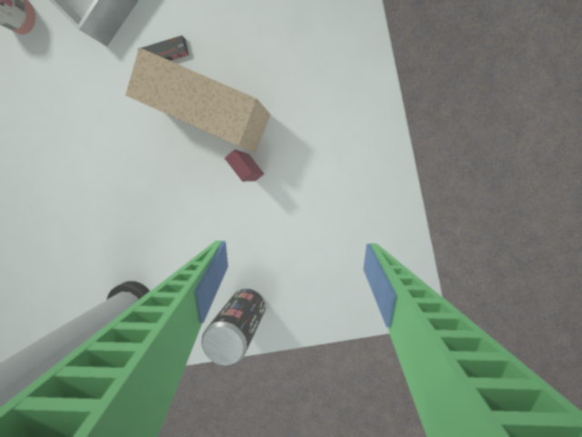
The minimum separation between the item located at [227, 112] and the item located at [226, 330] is 237 millimeters.
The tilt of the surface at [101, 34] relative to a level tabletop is 90°.
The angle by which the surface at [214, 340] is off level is 0°.
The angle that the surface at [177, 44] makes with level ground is 1°.
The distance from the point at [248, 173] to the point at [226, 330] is 216 millimeters.
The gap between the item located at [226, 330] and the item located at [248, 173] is 190 millimeters.
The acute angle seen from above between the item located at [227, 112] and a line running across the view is 24°.
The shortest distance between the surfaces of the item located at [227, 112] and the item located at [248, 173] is 6 millimeters.
